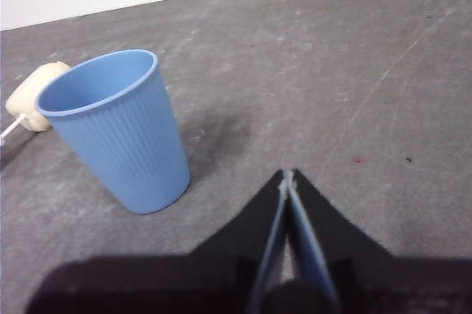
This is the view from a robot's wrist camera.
To grasp the cup, the gripper must open about 6.9 cm.
Physically, the cup is about 12.2 cm in length.
From the lens, the cup is about 24.6 cm away.
